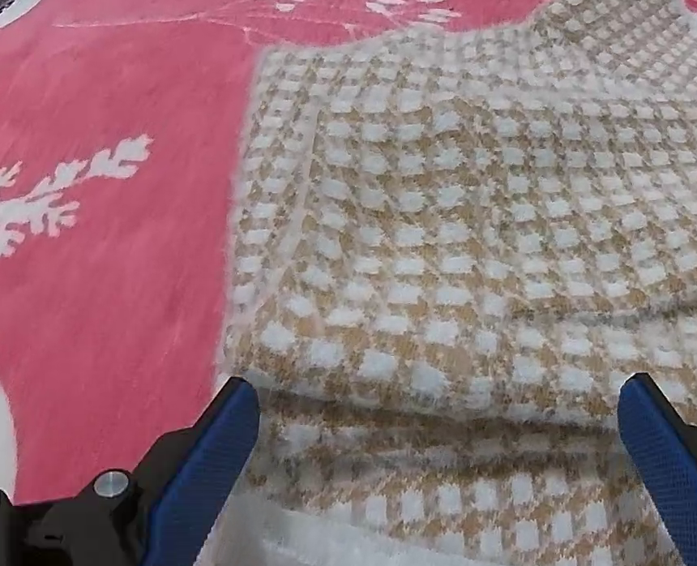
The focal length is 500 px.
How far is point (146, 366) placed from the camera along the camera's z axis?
6.52 inches

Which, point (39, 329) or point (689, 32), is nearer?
point (39, 329)

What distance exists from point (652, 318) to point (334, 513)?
0.350 feet

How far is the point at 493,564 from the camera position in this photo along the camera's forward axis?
0.366 ft

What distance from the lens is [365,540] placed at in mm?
118

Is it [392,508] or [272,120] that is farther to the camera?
[272,120]

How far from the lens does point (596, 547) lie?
11.1cm

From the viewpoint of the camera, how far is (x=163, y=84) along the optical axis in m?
0.255

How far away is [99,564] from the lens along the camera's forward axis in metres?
0.059

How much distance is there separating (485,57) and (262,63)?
107mm

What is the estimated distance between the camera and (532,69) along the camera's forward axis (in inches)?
8.56

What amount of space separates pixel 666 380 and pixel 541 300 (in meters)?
0.042

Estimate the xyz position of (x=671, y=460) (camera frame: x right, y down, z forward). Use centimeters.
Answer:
(6.0, 3.6, 7.6)

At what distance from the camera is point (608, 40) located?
8.64 inches

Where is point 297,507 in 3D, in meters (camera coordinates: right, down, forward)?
(-0.016, 0.059, 0.123)

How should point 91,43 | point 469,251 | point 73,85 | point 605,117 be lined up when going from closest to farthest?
point 469,251 → point 605,117 → point 73,85 → point 91,43

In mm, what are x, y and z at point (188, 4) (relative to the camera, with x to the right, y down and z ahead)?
(-138, -216, 340)

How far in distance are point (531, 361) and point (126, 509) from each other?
3.94 inches

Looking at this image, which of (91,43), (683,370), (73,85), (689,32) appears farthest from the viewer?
(91,43)

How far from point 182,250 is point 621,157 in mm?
170

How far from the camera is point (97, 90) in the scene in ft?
0.866

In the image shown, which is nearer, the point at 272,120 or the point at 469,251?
the point at 469,251

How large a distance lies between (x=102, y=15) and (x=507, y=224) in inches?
15.63
